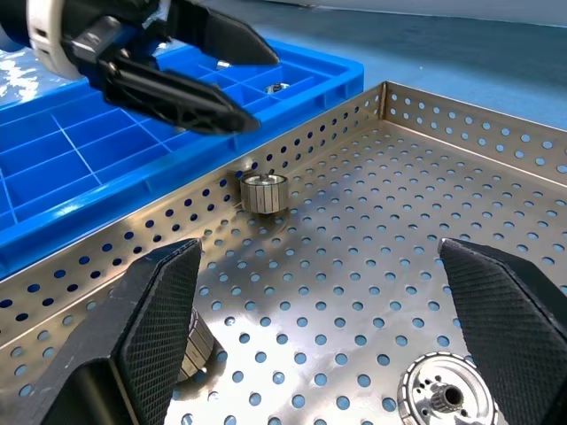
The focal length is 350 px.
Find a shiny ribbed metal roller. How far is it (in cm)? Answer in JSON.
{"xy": [264, 192], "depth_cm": 25.7}
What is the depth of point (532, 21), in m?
0.532
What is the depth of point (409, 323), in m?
0.192
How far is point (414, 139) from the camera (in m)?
0.328
